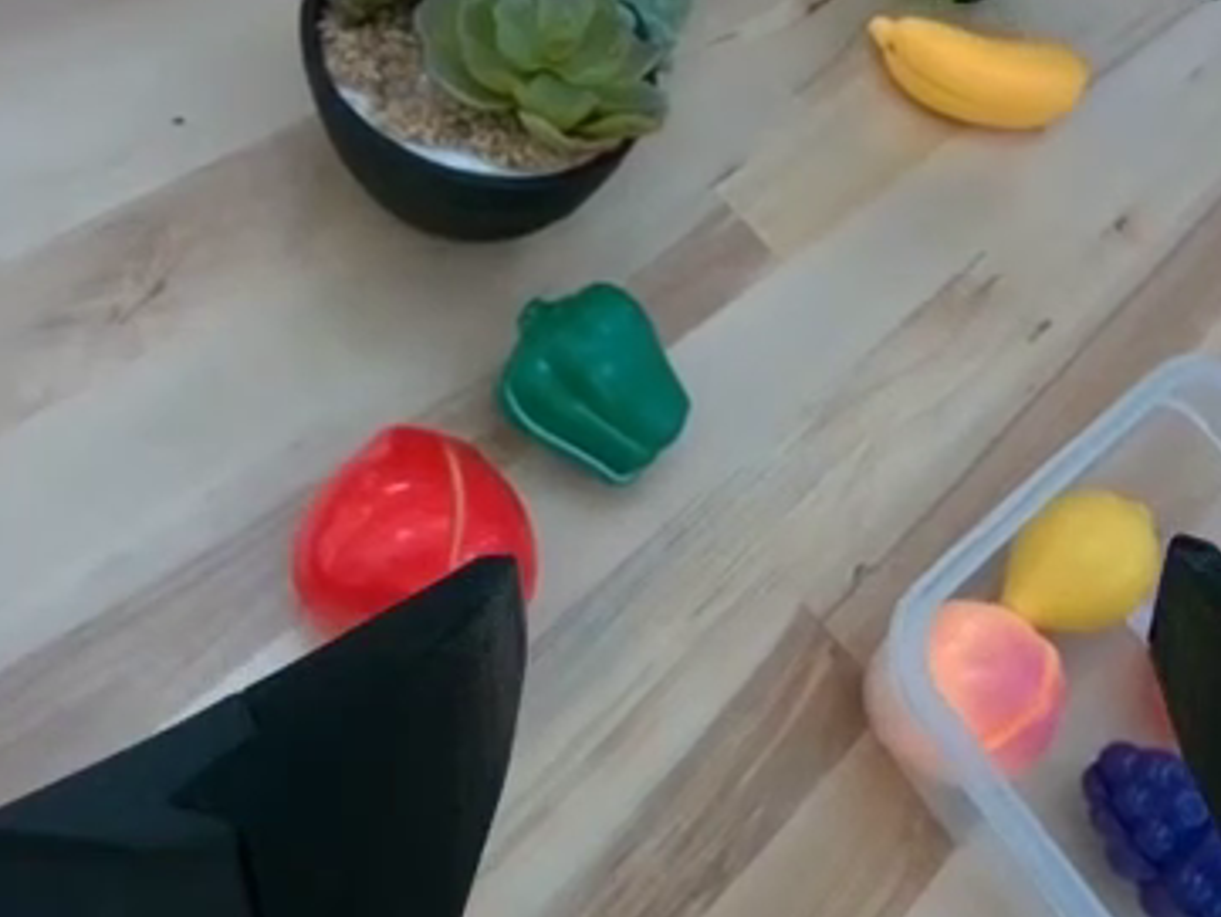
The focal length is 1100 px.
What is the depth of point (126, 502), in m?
0.288
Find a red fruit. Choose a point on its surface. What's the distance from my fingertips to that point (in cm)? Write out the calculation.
Where the fingertips would meet: at (831, 599), depth ≈ 11.0 cm
Red fruit: at (417, 512), depth ≈ 26.4 cm
Forward = object depth - fingertip depth = 26.4 - 11.0 = 15.4 cm
Right of the fingertips ≈ -8.5 cm
Down from the fingertips ≈ 0.6 cm
Total distance = sqrt(forward^2 + right^2 + down^2) = sqrt(15.4^2 + (-8.5)^2 + 0.6^2) = 17.6 cm
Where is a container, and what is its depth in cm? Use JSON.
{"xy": [1182, 461], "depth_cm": 42.5}
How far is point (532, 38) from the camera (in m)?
0.296
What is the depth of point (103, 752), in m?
0.264
